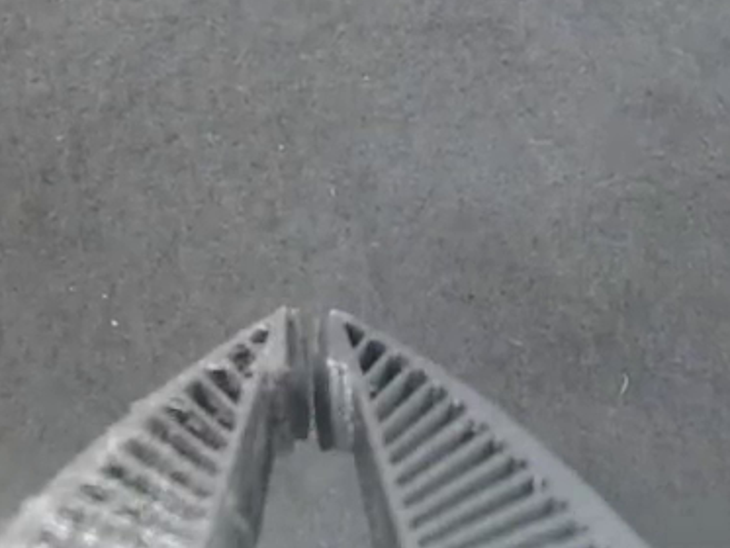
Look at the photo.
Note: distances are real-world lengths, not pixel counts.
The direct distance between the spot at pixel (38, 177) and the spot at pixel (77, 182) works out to 0.8 cm.
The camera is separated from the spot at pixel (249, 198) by 18.4 cm.
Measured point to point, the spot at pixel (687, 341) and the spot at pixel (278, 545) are 8.7 cm apart.
